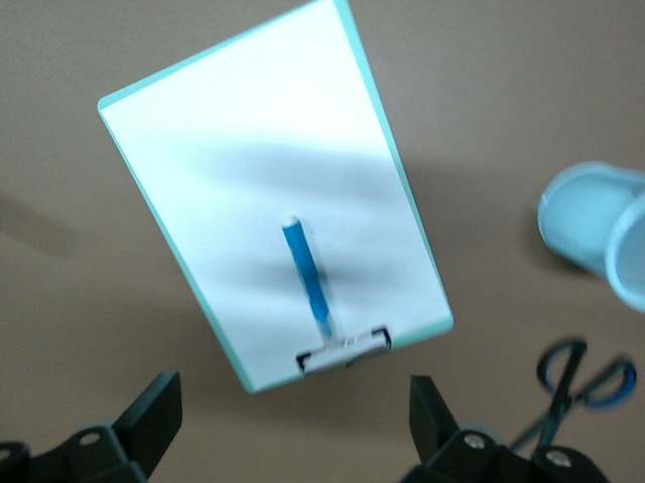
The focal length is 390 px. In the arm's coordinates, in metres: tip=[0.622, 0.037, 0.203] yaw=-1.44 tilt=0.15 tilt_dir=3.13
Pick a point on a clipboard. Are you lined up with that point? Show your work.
Clipboard: pixel (263, 130)
Going straight down, the gripper lands at: (315, 250)
Gap right in the picture: about -0.042 m
Gap up in the picture: about 0.106 m
Picture right, in the arm's axes = (cos(yaw), sin(yaw)) = (cos(-1.44), sin(-1.44)) = (0.130, -0.991)
Picture up, in the arm's axes = (-sin(yaw), cos(yaw)) = (0.991, 0.130)
Move = gap right * picture right + gap up * picture up = -0.042 * (0.130, -0.991) + 0.106 * (0.991, 0.130) = (0.100, 0.055) m
Target = tip + move = (0.622, 0.037) + (0.100, 0.055) = (0.722, 0.092) m
Length of the move = sqrt(0.100^2 + 0.055^2) = 0.114 m
Lined up (within 0.02 m)? 0.114 >= 0.02, so no
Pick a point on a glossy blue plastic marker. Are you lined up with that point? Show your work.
Glossy blue plastic marker: pixel (292, 228)
Going straight down, the gripper lands at: (315, 250)
Gap right in the picture: about -0.019 m
Gap up in the picture: about 0.022 m
Picture right, in the arm's axes = (cos(yaw), sin(yaw)) = (cos(-1.44), sin(-1.44)) = (0.130, -0.991)
Picture up, in the arm's axes = (-sin(yaw), cos(yaw)) = (0.991, 0.130)
Move = gap right * picture right + gap up * picture up = -0.019 * (0.130, -0.991) + 0.022 * (0.991, 0.130) = (0.019, 0.022) m
Target = tip + move = (0.622, 0.037) + (0.019, 0.022) = (0.641, 0.059) m
Length of the move = sqrt(0.019^2 + 0.022^2) = 0.029 m
Lined up (within 0.02 m)? 0.029 >= 0.02, so no
